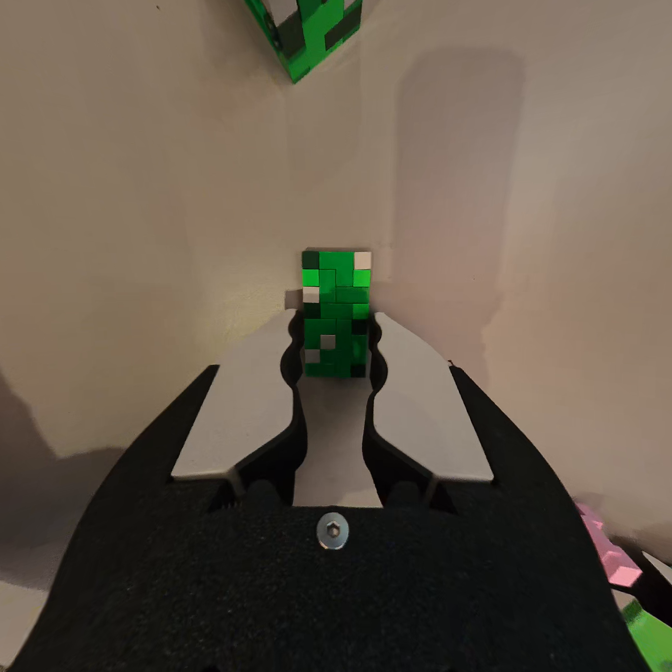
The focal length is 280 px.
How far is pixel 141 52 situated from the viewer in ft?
0.368

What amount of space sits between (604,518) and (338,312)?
22.8cm

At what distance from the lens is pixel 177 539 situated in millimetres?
48

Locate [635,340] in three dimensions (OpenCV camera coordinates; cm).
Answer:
(15.8, 0.2, 14.8)

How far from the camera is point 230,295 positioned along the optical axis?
143 millimetres

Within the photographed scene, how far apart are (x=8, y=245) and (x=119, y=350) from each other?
0.067m

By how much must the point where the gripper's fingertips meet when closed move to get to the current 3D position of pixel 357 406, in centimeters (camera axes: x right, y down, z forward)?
(1.2, 5.0, 2.0)

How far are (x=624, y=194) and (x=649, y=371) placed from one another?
0.097 meters

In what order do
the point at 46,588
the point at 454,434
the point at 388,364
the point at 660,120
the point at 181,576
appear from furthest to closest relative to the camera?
the point at 46,588 → the point at 660,120 → the point at 388,364 → the point at 454,434 → the point at 181,576

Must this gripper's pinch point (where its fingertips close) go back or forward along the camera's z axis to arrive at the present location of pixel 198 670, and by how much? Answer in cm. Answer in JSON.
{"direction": "back", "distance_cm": 10.7}

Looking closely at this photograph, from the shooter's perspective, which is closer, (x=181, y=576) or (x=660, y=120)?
(x=181, y=576)

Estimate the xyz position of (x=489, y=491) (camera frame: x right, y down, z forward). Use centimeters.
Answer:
(3.2, 3.3, 6.0)

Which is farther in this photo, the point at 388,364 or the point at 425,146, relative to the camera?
the point at 425,146

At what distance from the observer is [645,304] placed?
14.2 centimetres

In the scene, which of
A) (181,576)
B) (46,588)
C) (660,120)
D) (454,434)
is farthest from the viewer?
(46,588)

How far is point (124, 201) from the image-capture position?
130 millimetres

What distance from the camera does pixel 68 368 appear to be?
156mm

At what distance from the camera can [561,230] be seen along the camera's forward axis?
132 millimetres

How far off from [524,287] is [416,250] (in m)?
0.058

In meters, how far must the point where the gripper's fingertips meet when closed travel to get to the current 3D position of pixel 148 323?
0.099

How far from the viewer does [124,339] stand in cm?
15.1

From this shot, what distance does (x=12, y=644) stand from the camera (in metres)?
0.236

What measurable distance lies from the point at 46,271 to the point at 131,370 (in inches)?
2.42

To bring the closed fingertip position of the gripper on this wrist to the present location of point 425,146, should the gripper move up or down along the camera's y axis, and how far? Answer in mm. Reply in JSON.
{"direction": "up", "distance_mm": 72}

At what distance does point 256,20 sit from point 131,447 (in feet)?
0.508

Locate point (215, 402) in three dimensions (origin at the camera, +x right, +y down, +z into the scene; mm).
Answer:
(-34, 19, 79)

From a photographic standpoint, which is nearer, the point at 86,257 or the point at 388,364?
the point at 388,364
